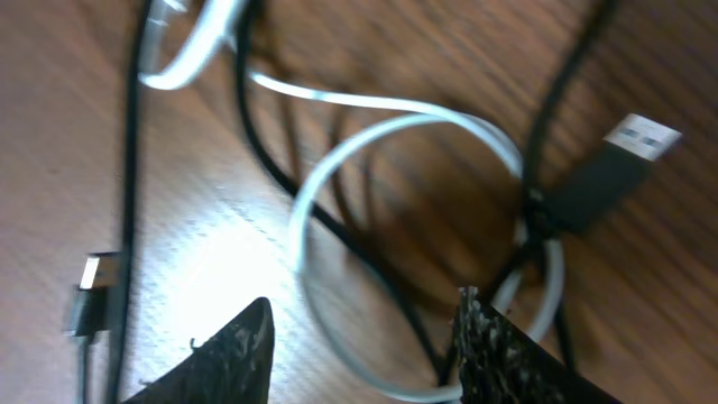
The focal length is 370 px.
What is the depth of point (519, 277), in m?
0.123
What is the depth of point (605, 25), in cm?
11.2
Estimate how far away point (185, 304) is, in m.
0.138
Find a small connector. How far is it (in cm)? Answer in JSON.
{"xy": [88, 314], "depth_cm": 13.5}
